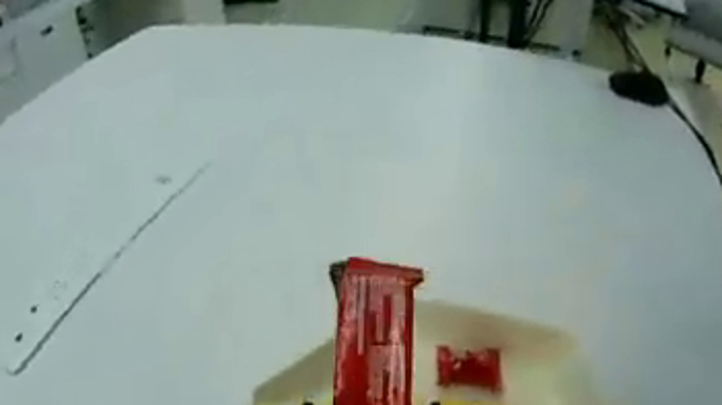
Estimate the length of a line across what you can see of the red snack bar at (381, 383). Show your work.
Actual span ≈ 2.4 cm
Edge pixels: (336, 383), (410, 384)
Span in the image = √((410 - 336)² + (384 - 383)²) = 74 px
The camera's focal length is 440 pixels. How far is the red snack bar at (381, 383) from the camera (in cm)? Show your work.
Depth = focal length × actual span / span in the image = 440 × 2.4 / 74 = 14.3 cm
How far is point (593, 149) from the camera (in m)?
0.446
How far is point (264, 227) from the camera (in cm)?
38.3
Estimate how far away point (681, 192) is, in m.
0.383
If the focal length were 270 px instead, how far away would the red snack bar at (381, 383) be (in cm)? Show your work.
Depth = focal length × actual span / span in the image = 270 × 2.4 / 74 = 8.8 cm
